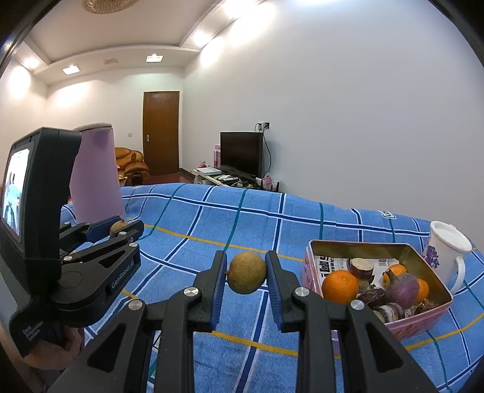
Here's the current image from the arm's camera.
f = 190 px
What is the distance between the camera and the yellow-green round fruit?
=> 10.5 cm
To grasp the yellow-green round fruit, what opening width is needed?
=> 2.7 cm
